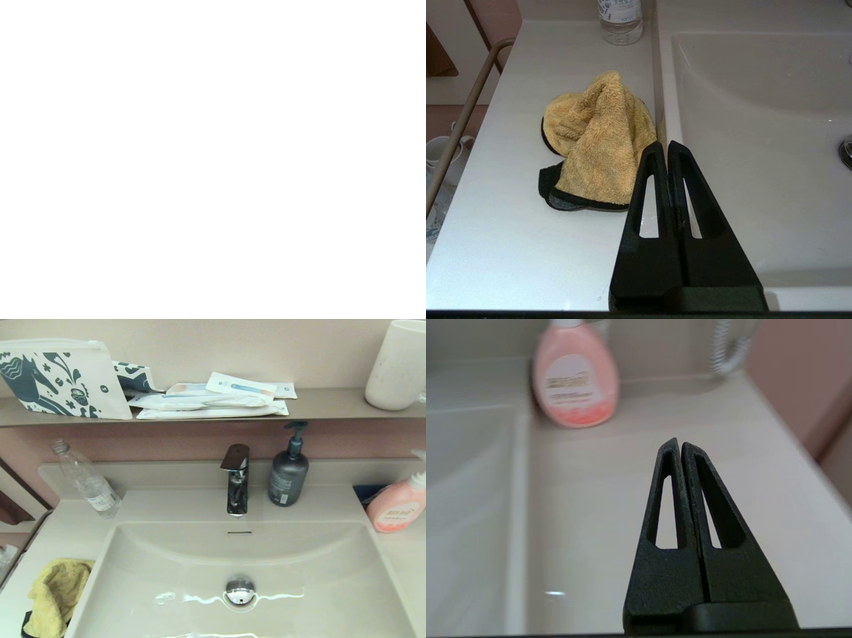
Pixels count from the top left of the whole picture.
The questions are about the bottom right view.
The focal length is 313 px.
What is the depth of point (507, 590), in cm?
25.6
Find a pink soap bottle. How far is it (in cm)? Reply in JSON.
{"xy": [575, 374], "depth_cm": 39.3}
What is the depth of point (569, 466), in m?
0.414
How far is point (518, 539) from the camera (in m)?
0.290
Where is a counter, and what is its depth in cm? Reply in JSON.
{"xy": [648, 433], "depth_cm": 46.2}
